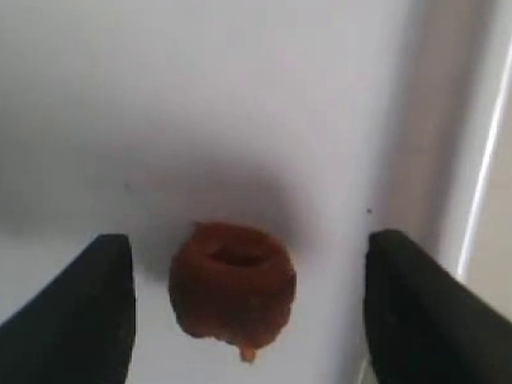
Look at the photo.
(1) In the wrist camera image, what side-to-side and up-down translation aligns the tool tip with the white tray at x=284, y=60?
Solution: 0.7 cm to the right; 3.6 cm up
(2) Where along the depth axis is the white tray at x=284, y=60, counting from the camera?
Solution: 13.3 cm
